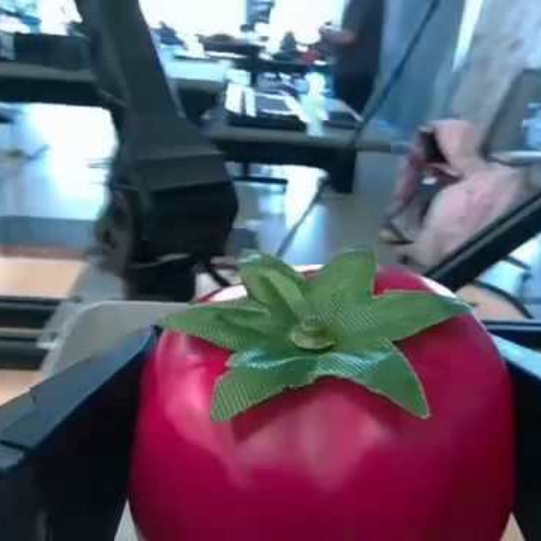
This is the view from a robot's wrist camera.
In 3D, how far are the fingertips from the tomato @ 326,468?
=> Estimated at 2.0 in.
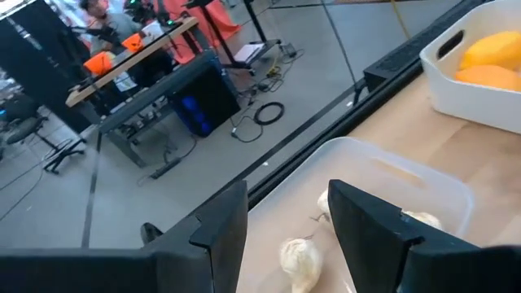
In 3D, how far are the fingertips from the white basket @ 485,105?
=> Estimated at 11.7 in.
